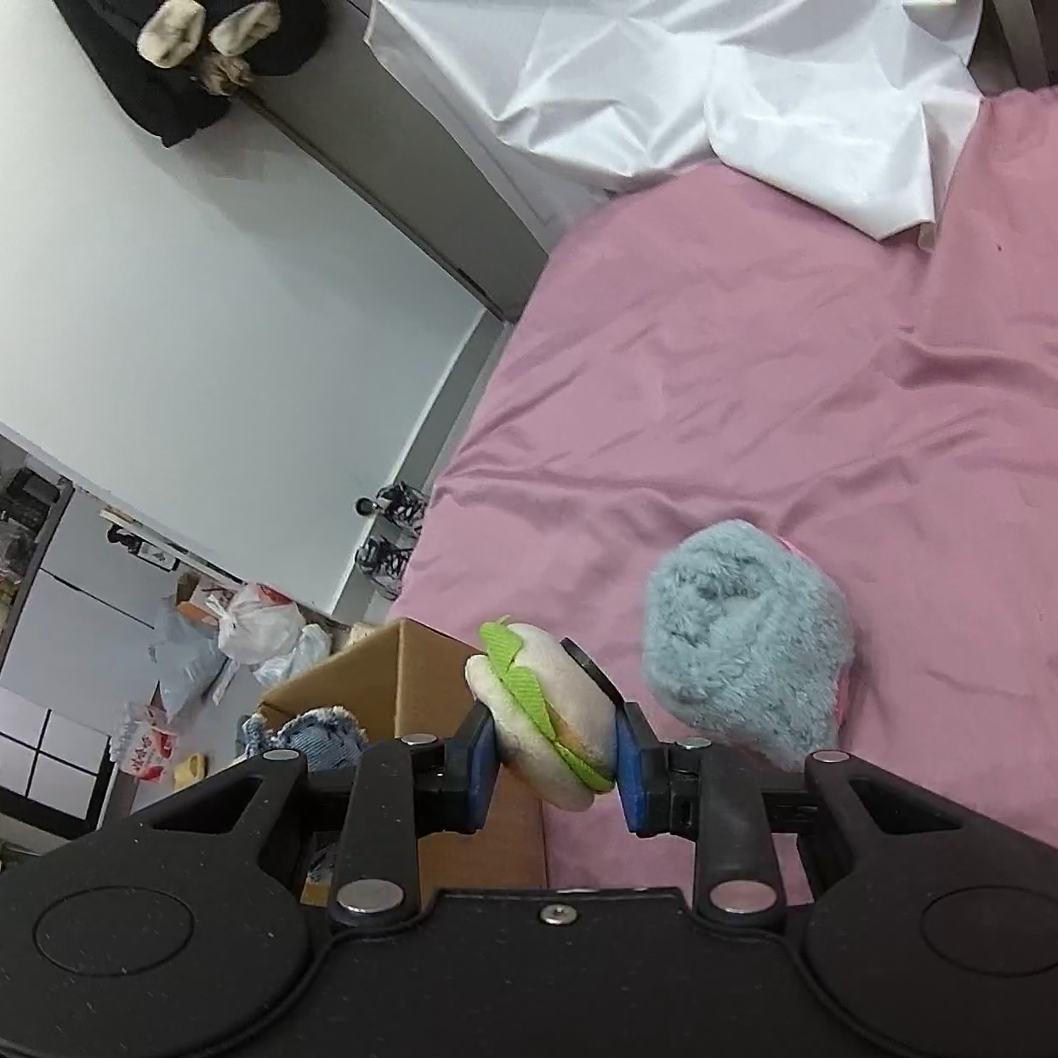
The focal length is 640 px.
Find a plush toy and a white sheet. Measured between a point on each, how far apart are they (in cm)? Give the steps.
Plush toy: at (552, 719), depth ≈ 12.0 cm
White sheet: at (850, 105), depth ≈ 38.4 cm
Offset in the image plane ≈ 47.3 cm
Depth offset = 38.4 - 12.0 = 26.4 cm
Distance = √(offset in the image plane² + depth offset²) = √(47.3² + 26.4²) = 54.2 cm
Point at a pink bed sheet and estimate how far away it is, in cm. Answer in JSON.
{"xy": [982, 431], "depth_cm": 22.5}
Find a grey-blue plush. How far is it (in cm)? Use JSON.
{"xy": [746, 628], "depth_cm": 20.5}
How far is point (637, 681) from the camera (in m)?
0.299
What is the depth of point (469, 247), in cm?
142.0
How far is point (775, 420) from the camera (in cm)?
31.1
